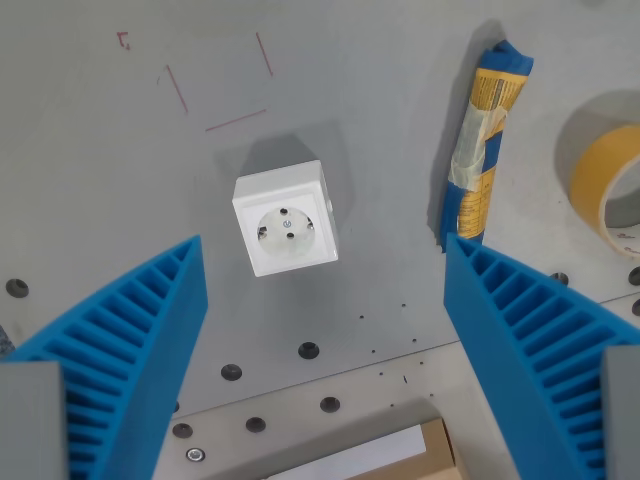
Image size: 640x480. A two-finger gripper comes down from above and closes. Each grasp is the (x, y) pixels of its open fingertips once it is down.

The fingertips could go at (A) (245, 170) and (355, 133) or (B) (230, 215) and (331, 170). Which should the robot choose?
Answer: B

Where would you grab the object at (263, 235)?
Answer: [[233, 227], [343, 203]]

